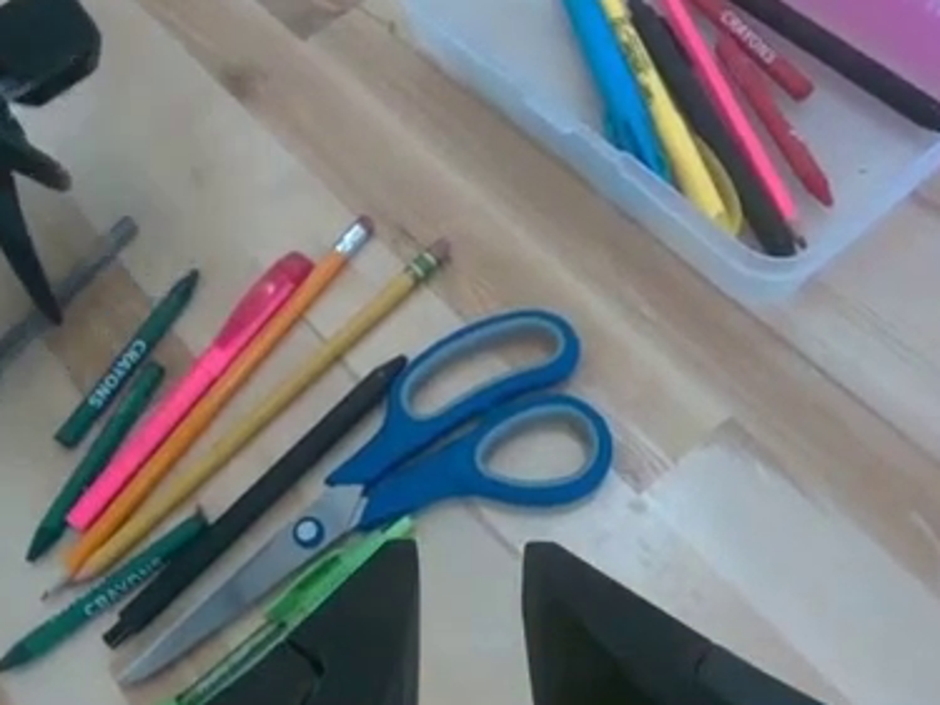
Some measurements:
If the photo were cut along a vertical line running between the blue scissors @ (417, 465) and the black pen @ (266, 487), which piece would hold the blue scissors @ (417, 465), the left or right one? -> Right.
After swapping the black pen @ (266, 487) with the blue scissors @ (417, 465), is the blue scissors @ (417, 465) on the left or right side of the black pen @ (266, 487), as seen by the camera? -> Left.
